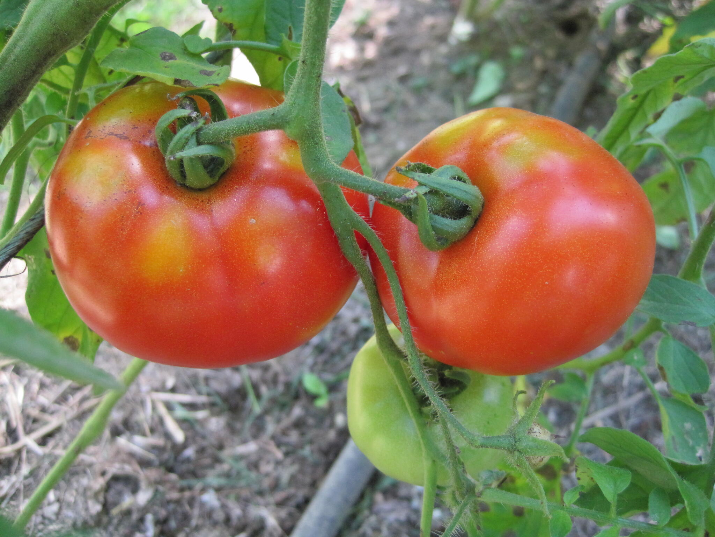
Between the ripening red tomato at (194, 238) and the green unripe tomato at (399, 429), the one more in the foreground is the ripening red tomato.
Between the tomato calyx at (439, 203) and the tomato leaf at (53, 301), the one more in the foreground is the tomato calyx.
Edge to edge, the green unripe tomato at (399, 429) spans 51 mm.
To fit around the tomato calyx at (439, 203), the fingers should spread 23 mm.
